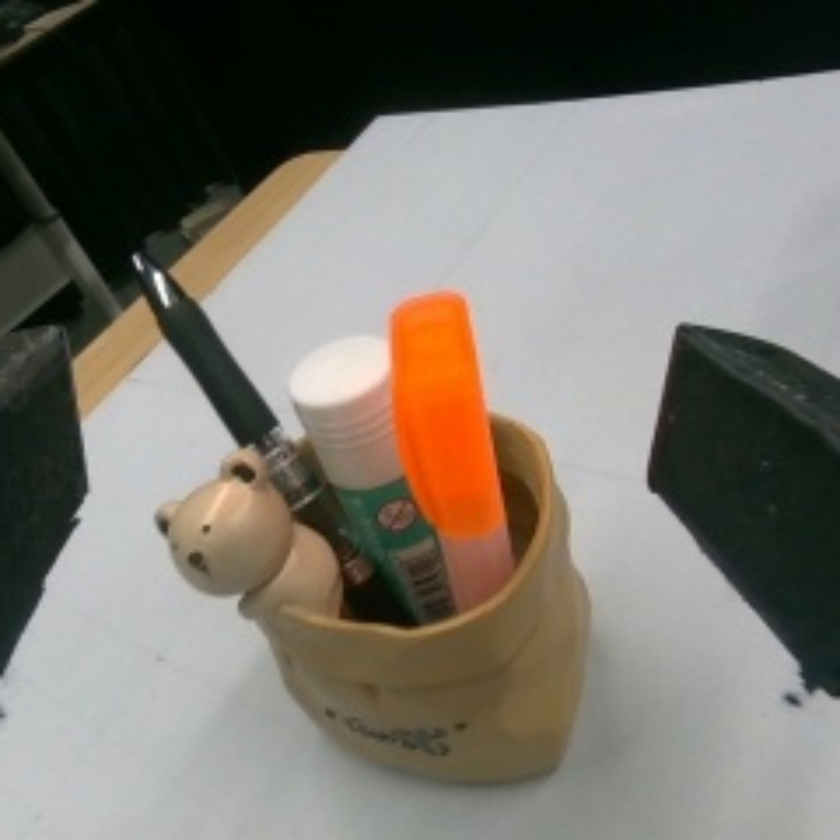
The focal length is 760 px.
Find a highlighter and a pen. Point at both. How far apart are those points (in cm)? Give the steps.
Highlighter: at (446, 439), depth: about 12.6 cm
Pen: at (239, 404), depth: about 18.0 cm
Offset in the image plane: about 4.1 cm
Depth offset = 18.0 - 12.6 = 5.4 cm
Distance = sqrt(offset in the image plane^2 + depth offset^2) = sqrt(4.1^2 + 5.4^2) = 6.8 cm
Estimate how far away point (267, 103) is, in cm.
138.4
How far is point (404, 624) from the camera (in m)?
0.192
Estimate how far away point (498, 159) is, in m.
0.444
